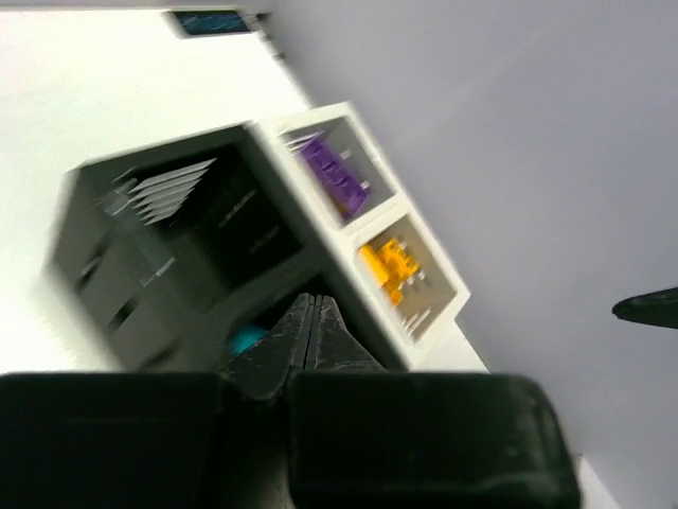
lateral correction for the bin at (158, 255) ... left
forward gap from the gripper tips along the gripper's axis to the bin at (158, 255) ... 4cm
